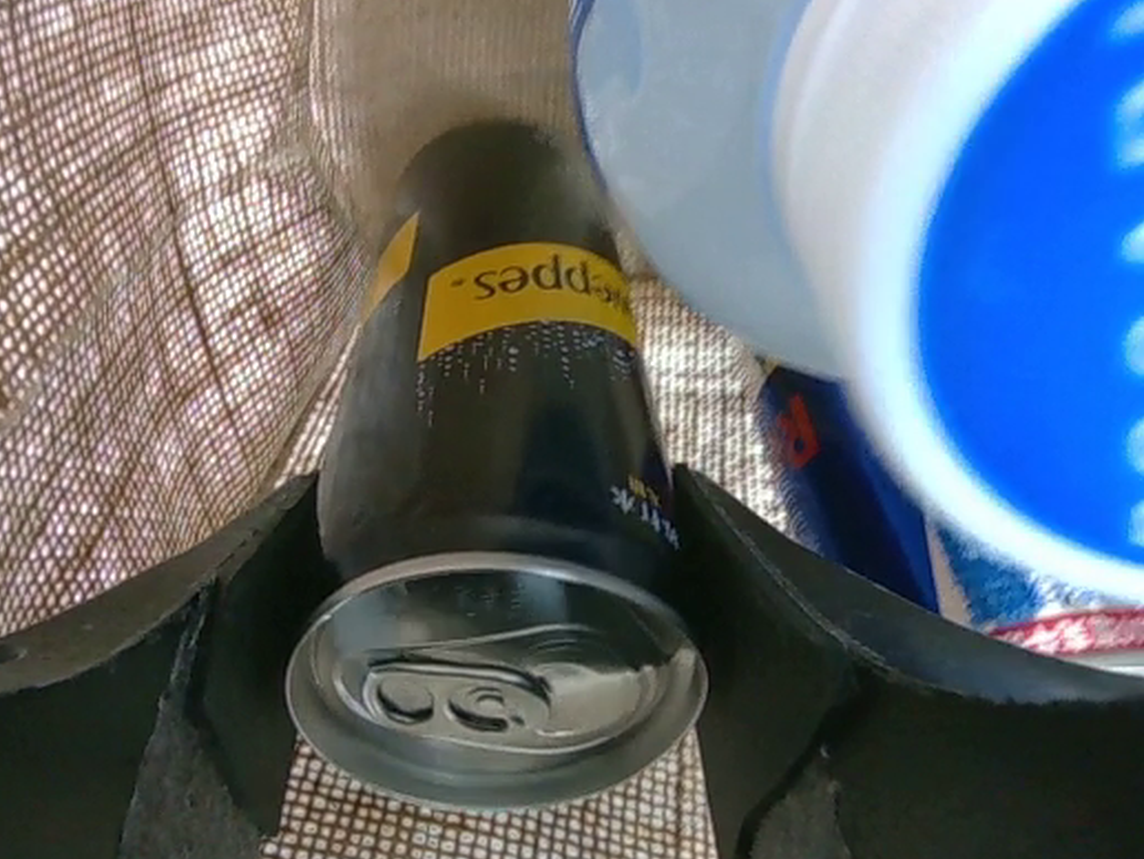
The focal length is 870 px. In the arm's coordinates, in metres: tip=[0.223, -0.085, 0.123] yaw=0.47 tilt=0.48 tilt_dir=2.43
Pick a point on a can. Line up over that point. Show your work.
Can: pixel (496, 660)
Where the gripper would land: (496, 494)
Gap right in the picture ≈ 0.010 m
Gap up in the picture ≈ 0.006 m (measured in the arm's xy plane; from this camera angle, the point appears below the landing spot)
Picture right, in the arm's axes = (cos(yaw), sin(yaw)) = (cos(0.47), sin(0.47)) = (0.892, 0.453)
Picture up, in the arm's axes = (-sin(yaw), cos(yaw)) = (-0.453, 0.892)
Move = gap right · picture right + gap up · picture up = 0.010 · (0.892, 0.453) + 0.006 · (-0.453, 0.892) = (0.006, 0.010) m
Target = tip + move = (0.223, -0.085) + (0.006, 0.010) = (0.229, -0.075) m
Length of the move = √(0.006² + 0.010²) = 0.012 m
Lined up before the move (within 0.02 m)? 0.012 < 0.02, so yes
